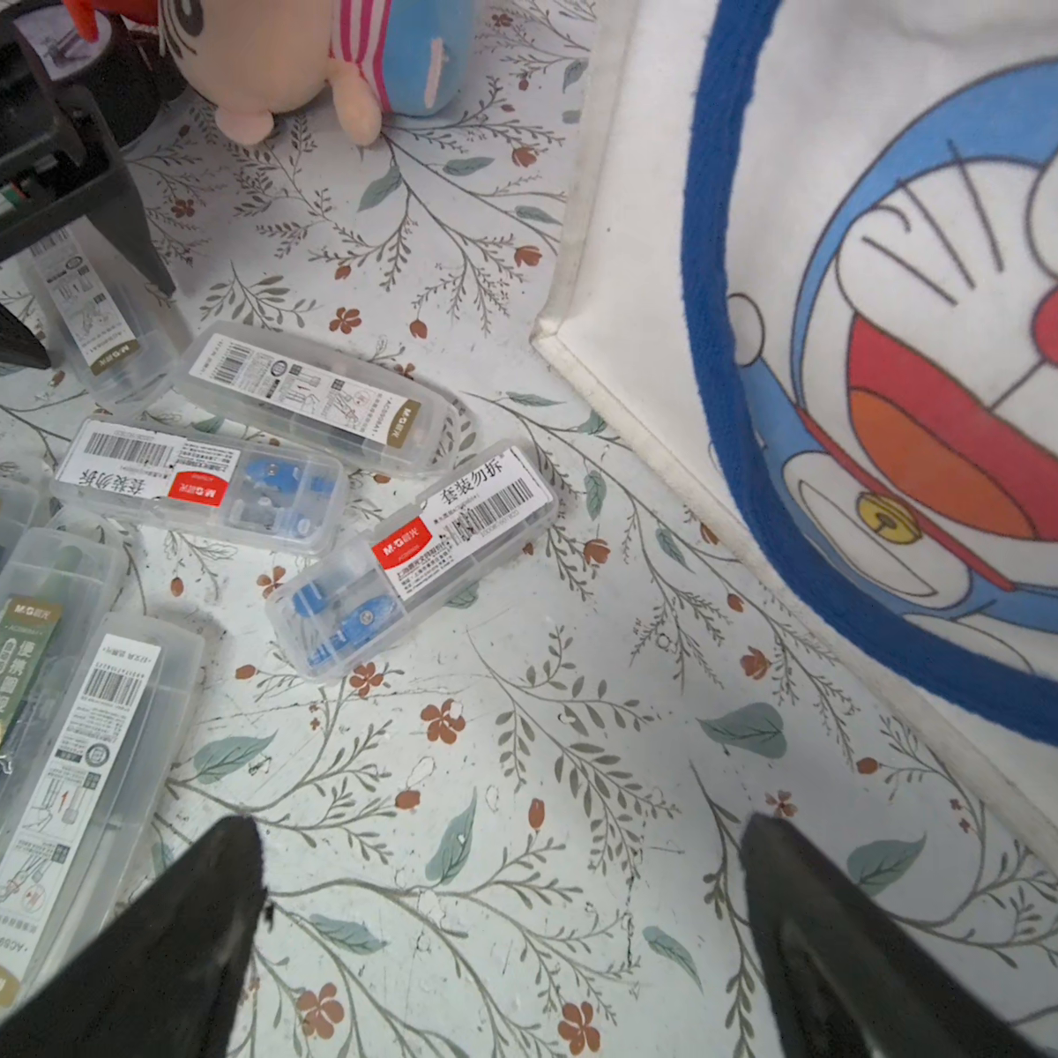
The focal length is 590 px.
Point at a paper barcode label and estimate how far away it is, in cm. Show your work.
Location: (19, 901)
Edge pixels: (25, 806), (98, 836)
Size in pixels = sqrt((98 - 25)^2 + (836 - 806)^2) = 79 px
Real size: about 2.8 cm
Depth = focal length * real size / size in pixels = 590 * 2.8 / 79 = 20.9 cm
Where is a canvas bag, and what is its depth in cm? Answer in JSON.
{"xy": [954, 306], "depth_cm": 14.0}
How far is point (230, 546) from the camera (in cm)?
27.3
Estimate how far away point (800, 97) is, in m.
0.151
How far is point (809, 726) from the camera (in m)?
0.240
